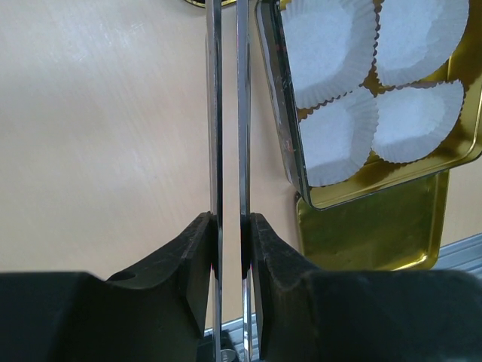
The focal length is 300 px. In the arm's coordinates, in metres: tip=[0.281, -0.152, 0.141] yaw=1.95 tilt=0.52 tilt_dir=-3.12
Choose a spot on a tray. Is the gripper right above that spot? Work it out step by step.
Tray: at (388, 229)
Where the gripper would land: (209, 148)
Gap right in the picture ≈ 0.211 m
Gap up in the picture ≈ -0.117 m
Picture right, in the arm's axes = (cos(yaw), sin(yaw)) = (cos(1.95), sin(1.95)) = (-0.370, 0.929)
Picture up, in the arm's axes = (-sin(yaw), cos(yaw)) = (-0.929, -0.370)
Move = gap right × picture right + gap up × picture up = 0.211 × (-0.370, 0.929) + (-0.117) × (-0.929, -0.370) = (0.031, 0.239) m
Goal = tip + move = (0.281, -0.152) + (0.031, 0.239) = (0.312, 0.087) m
Length of the move = √(0.031² + 0.239²) = 0.241 m
Lined up (within 0.02 m)? 0.241 ≥ 0.02, so no
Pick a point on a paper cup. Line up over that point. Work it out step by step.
Paper cup: at (337, 133)
Where the gripper would land: (209, 148)
Gap right in the picture ≈ 0.113 m
Gap up in the picture ≈ 0.011 m
Picture right, in the arm's axes = (cos(yaw), sin(yaw)) = (cos(1.95), sin(1.95)) = (-0.370, 0.929)
Picture up, in the arm's axes = (-sin(yaw), cos(yaw)) = (-0.929, -0.370)
Move = gap right × picture right + gap up × picture up = 0.113 × (-0.370, 0.929) + 0.011 × (-0.929, -0.370) = (-0.052, 0.101) m
Goal = tip + move = (0.281, -0.152) + (-0.052, 0.101) = (0.229, -0.051) m
Length of the move = √((-0.052)² + 0.101²) = 0.114 m
Lined up before moving (within 0.02 m)? 0.114 ≥ 0.02, so no
